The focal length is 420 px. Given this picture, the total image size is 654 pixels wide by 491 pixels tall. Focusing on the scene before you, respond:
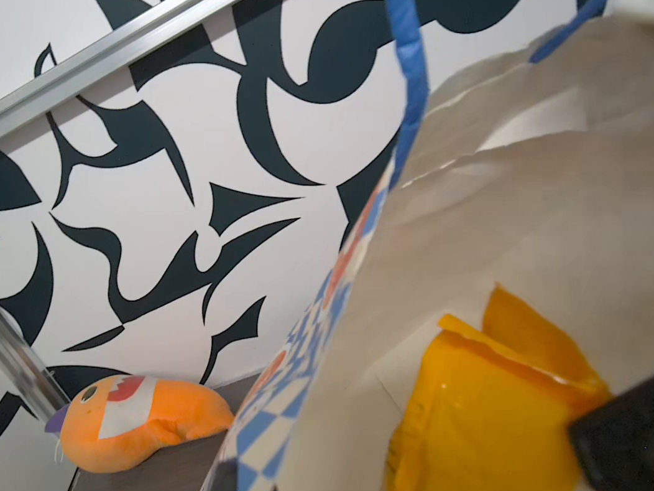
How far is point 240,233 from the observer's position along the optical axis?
50.8 cm

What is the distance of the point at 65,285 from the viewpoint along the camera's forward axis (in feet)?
1.602

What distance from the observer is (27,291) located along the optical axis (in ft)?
1.578

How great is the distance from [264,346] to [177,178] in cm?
24.8

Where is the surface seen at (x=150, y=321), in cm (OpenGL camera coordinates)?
(-24.2, -9.7, -53.0)

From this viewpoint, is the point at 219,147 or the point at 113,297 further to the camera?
the point at 113,297

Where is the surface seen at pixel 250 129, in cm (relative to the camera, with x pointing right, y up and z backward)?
(-8.9, 12.2, -46.3)

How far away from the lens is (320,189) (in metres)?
0.506

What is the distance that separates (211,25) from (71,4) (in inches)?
5.59

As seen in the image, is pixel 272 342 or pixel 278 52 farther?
pixel 272 342

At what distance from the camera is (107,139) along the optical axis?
0.432 m

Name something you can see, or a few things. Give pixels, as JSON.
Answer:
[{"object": "yellow-orange mango snack", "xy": [485, 442]}]

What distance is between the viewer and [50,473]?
0.513 metres

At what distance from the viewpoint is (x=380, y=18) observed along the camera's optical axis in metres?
0.447

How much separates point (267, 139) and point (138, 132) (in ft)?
0.482

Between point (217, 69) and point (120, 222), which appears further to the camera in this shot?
point (120, 222)

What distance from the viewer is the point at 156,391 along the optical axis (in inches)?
18.33

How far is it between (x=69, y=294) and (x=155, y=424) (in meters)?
0.204
